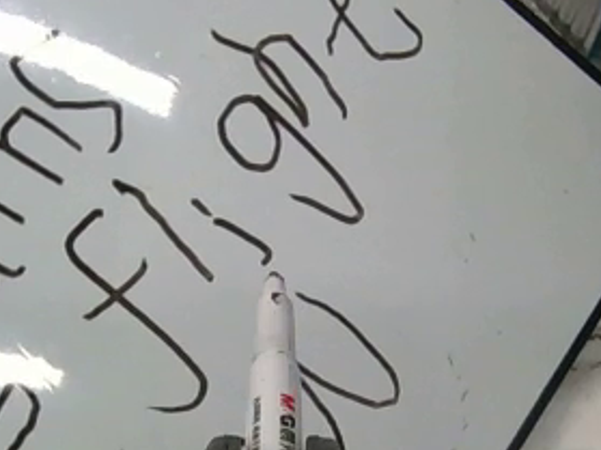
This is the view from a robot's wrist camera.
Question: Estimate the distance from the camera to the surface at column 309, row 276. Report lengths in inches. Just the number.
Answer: 14.3

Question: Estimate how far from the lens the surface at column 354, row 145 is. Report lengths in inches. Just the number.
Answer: 15.0

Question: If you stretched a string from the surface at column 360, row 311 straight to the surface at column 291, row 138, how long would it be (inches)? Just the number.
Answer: 3.1

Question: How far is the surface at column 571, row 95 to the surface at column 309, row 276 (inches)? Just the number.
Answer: 6.3

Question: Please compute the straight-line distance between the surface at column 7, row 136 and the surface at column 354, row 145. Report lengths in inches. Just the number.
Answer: 5.7

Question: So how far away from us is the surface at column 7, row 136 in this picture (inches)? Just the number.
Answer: 13.6

